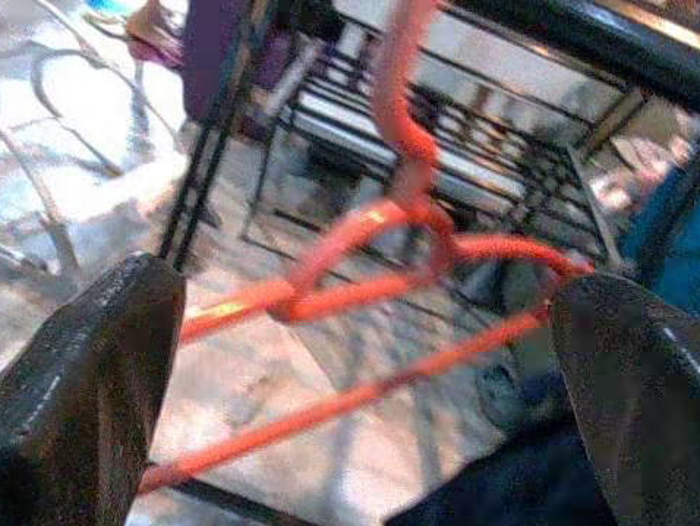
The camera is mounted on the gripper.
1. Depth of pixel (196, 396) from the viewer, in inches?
38.3 in
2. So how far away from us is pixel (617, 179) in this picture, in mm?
1225 mm
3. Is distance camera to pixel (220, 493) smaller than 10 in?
No
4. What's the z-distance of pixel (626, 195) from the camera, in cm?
119.4 cm
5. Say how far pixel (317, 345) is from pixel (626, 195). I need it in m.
0.670 m
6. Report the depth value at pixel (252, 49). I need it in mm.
697 mm
